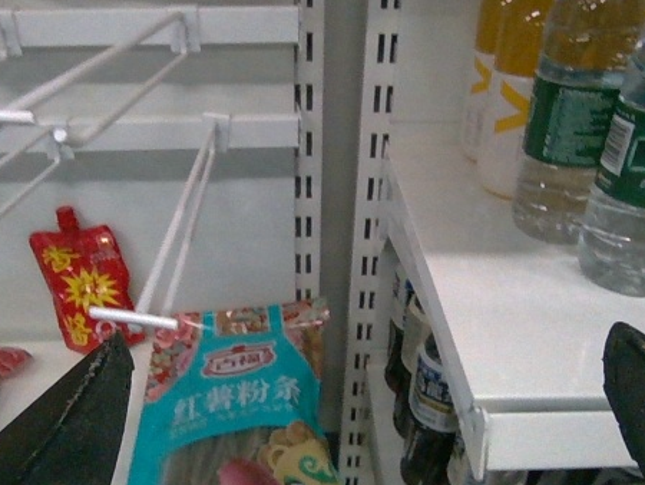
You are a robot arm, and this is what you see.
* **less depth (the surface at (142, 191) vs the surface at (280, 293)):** the surface at (142, 191)
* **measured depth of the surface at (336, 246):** 0.663 meters
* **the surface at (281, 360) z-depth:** 0.587 meters
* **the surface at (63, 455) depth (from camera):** 0.076 meters
